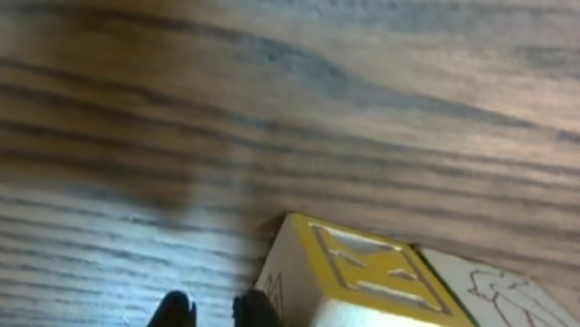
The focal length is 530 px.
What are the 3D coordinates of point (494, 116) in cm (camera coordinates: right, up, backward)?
(4.1, 1.0, -11.5)

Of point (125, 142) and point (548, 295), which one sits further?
point (548, 295)

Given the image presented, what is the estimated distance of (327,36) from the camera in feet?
0.331

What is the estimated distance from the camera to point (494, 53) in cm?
11.0

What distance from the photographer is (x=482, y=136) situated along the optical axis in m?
0.116

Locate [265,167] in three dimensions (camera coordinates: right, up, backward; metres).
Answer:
(-0.005, -0.001, -0.108)

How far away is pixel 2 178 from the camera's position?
97 millimetres

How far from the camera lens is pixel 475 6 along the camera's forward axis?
0.105m

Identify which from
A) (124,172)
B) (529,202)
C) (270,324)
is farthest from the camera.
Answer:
(529,202)

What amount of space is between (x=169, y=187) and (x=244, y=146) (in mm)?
18

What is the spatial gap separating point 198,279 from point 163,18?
0.185 feet

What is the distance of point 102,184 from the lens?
102 millimetres

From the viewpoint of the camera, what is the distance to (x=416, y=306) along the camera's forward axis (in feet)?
0.319

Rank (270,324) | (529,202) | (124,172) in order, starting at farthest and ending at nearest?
1. (529,202)
2. (124,172)
3. (270,324)

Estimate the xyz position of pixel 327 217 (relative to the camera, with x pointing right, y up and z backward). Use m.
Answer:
(0.007, -0.011, -0.116)

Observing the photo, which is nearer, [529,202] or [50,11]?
[50,11]

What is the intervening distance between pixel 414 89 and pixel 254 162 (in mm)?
35

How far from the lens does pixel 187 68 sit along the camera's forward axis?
3.84 inches

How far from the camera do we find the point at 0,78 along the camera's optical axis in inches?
3.56

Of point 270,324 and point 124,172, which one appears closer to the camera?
point 270,324

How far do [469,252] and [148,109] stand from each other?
0.258 feet

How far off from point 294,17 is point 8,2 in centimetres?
5.2

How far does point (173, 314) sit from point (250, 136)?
0.039 m
